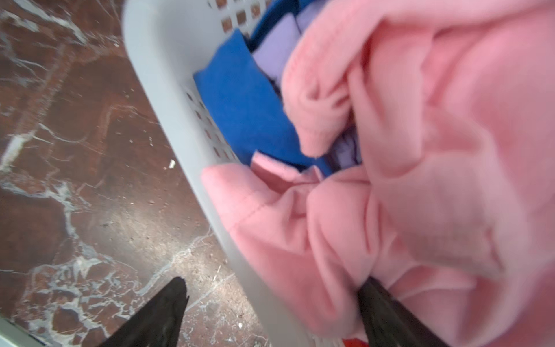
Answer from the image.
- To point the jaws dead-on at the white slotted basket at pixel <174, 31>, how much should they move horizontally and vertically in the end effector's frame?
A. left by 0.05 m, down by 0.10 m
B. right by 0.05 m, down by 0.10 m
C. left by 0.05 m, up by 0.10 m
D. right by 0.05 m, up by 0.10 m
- C.
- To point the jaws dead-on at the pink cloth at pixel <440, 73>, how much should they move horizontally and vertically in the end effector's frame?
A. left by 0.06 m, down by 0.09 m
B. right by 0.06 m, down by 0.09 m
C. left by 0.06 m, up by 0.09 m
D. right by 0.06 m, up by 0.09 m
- D.
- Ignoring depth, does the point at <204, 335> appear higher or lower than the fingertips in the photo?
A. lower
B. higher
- A.
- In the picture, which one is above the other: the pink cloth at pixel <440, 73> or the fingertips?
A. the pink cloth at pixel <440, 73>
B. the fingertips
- A.
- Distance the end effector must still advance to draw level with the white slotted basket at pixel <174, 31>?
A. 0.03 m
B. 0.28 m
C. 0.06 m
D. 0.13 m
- C.
